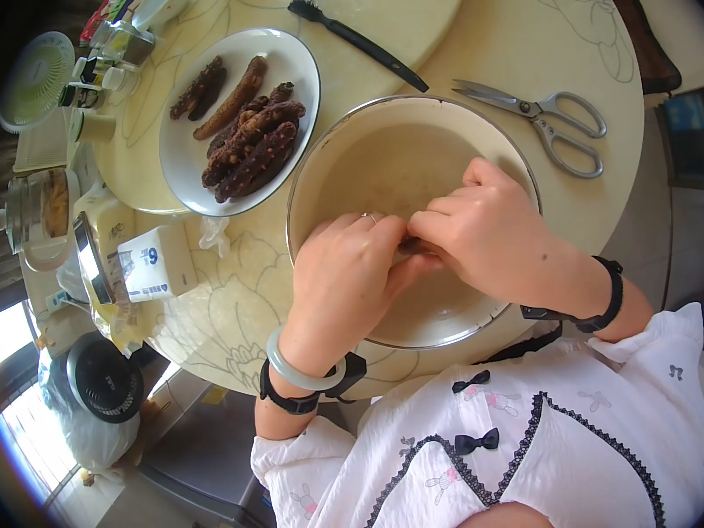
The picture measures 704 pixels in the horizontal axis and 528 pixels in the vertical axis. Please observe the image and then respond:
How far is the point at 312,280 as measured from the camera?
18.9 centimetres

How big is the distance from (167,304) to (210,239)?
185 millimetres

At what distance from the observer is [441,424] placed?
0.661 ft

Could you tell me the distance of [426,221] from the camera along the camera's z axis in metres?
0.185

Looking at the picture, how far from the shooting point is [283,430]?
0.872 ft

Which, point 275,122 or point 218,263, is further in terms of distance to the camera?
point 218,263

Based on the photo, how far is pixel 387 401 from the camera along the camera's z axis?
279 mm

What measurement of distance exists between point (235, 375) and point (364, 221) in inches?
13.03

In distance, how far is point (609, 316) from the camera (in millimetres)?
153

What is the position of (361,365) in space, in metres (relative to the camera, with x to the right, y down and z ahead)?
(0.008, 0.104, 0.264)

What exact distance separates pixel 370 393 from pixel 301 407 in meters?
0.143

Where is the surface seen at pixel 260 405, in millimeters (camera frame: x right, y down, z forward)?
(-109, 164, 270)

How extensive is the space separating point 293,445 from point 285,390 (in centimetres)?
8.1

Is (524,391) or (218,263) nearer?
(524,391)

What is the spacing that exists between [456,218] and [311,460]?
11.27 inches

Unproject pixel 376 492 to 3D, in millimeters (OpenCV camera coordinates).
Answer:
(16, 199, 171)

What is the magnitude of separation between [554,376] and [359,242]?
0.218 meters

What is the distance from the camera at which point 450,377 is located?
0.259 meters

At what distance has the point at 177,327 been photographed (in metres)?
0.373

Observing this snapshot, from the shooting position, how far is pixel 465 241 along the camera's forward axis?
0.521ft
